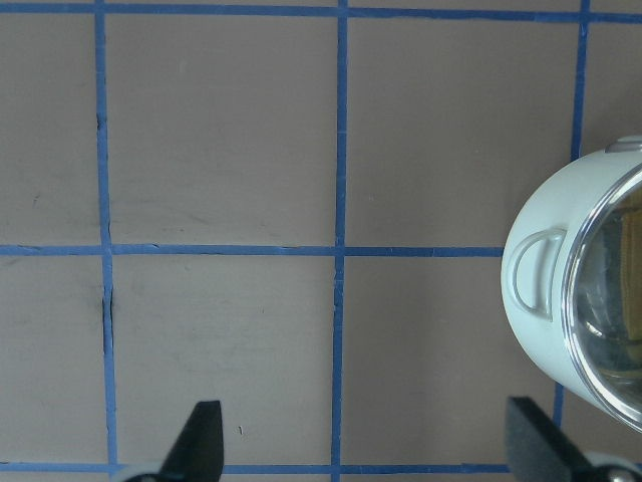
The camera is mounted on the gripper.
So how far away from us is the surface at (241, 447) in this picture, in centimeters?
~49.8 cm
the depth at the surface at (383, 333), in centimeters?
~48.9 cm
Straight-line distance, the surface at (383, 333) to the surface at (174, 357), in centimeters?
~22.2 cm
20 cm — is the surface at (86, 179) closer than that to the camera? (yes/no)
No
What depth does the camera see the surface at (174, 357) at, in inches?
~19.2 in
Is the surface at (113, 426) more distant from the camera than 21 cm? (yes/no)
Yes
